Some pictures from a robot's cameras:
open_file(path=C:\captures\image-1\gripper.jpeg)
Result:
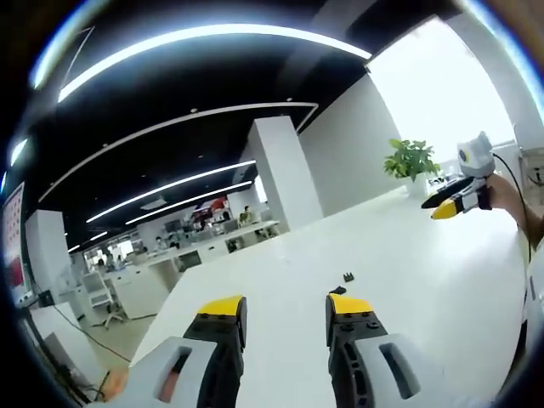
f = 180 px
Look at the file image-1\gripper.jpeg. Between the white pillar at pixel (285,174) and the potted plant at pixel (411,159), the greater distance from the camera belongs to the white pillar.
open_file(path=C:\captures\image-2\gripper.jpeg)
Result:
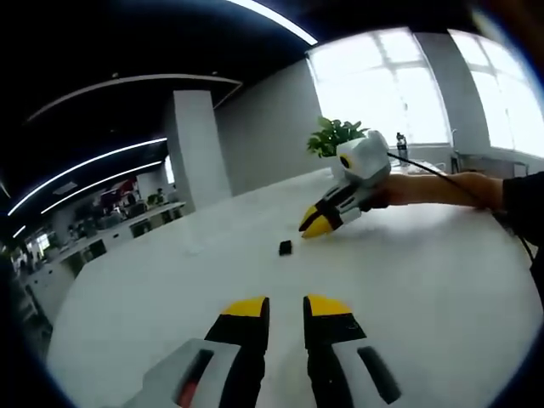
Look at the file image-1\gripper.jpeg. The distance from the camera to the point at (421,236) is 0.36 m.
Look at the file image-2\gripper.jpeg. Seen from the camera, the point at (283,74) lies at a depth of 2.30 m.
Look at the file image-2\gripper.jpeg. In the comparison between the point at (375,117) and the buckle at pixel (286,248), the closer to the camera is the buckle at pixel (286,248).
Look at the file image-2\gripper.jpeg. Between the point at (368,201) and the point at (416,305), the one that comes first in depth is the point at (416,305).
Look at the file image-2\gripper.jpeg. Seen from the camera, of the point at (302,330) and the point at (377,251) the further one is the point at (377,251).
